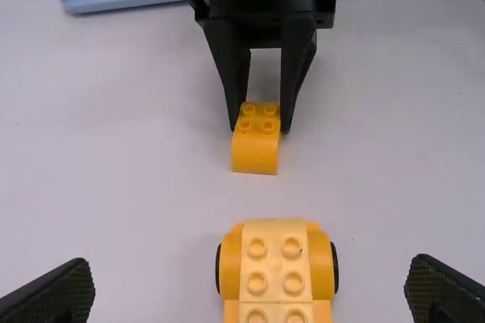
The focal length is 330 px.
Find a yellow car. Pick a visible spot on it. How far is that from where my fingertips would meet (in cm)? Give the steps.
Where the fingertips would meet: at (250, 274), depth ≈ 9.5 cm
Yellow car: at (275, 274), depth ≈ 14.5 cm
Ahead = object depth - fingertip depth = 14.5 - 9.5 = 5.0 cm
Right of the fingertips ≈ 1.1 cm
Down from the fingertips ≈ 1.8 cm
Distance = √(ahead² + right² + down²) = √(5.0² + 1.1² + 1.8²) = 5.4 cm
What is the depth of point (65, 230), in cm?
21.4
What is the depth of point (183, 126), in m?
0.265
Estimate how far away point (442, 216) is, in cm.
19.8
